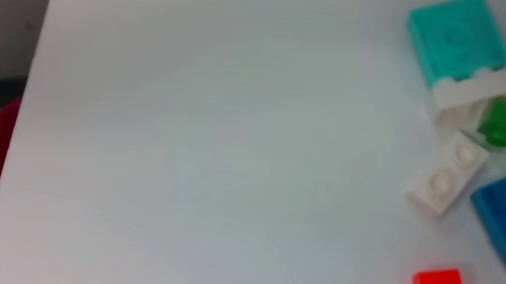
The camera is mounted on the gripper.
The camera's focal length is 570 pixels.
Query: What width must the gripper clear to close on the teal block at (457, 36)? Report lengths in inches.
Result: It measures about 1.3in.
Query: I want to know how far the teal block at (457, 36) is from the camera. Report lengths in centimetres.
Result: The camera is 23.9cm from the teal block at (457, 36).
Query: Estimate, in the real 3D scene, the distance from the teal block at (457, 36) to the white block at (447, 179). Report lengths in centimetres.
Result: It's about 6.2cm.
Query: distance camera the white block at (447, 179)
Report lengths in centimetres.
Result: Maybe 22.2cm.
